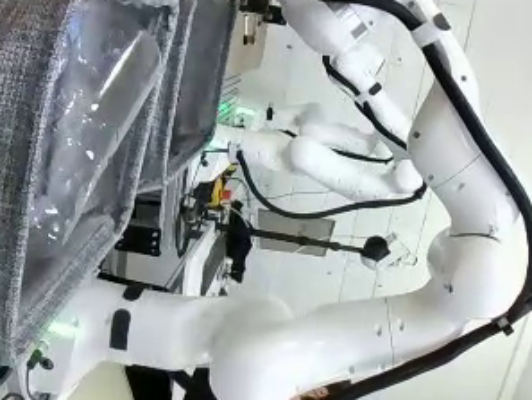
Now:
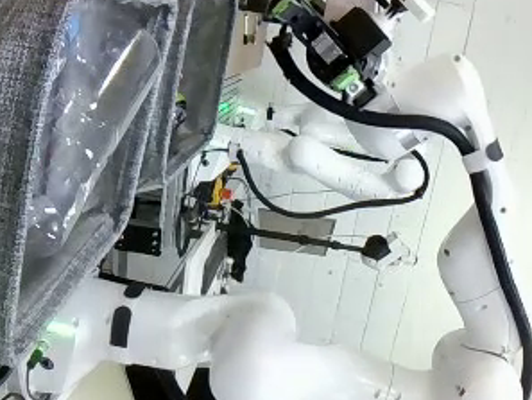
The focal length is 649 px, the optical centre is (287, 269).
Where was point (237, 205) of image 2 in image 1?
[236, 205]
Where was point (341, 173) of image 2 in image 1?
[340, 173]
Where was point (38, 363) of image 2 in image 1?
[38, 363]
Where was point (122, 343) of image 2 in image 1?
[122, 344]
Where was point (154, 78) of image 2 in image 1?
[155, 78]
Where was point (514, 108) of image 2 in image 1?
[514, 109]
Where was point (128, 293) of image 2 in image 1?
[127, 294]
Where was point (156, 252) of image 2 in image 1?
[156, 252]
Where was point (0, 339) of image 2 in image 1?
[2, 340]
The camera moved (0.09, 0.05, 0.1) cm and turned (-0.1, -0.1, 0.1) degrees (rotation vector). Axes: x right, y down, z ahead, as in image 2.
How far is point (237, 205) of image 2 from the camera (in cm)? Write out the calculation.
Match in image 1: (236, 205)
Lens distortion: small
Corrected for the turn = (236, 205) rotated by (0.1, 0.1, -0.1) degrees = (237, 204)
Parallax in y = 204 - 205 = -1 px, too small to triangulate
Depth ~ 250.4 cm
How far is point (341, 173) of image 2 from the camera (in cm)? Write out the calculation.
Match in image 1: (340, 173)
Lens distortion: small
Corrected for the turn = (340, 173) rotated by (0.1, 0.1, -0.1) degrees = (341, 172)
Parallax in y = 172 - 173 = -1 px, too small to triangulate
Depth ~ 195.7 cm
